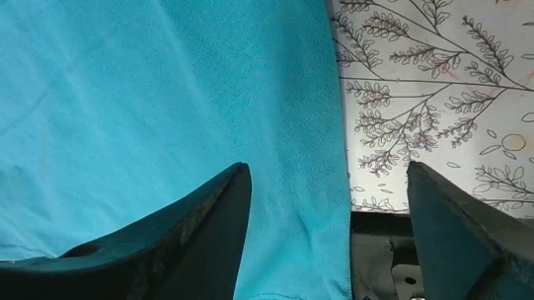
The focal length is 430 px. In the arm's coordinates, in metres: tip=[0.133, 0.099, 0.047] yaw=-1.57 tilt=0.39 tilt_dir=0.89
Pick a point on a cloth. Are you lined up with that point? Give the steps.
Cloth: at (121, 64)
Spot straight below the gripper: (360, 99)
Gap right in the image ≈ -0.119 m
Gap up in the image ≈ 0.001 m
Image right, in the arm's axes = (cos(yaw), sin(yaw)) = (cos(-1.57), sin(-1.57)) = (0.001, -1.000)
Image up, in the arm's axes = (-sin(yaw), cos(yaw)) = (1.000, 0.001)
Move = gap right * image right + gap up * image up = -0.119 * (0.001, -1.000) + 0.001 * (1.000, 0.001) = (0.001, 0.119) m
Goal = tip + move = (0.133, 0.099) + (0.001, 0.119) = (0.134, 0.218) m
Distance to move = sqrt(0.001^2 + 0.119^2) = 0.119 m
Lined up (within 0.02 m)? 0.119 >= 0.02, so no
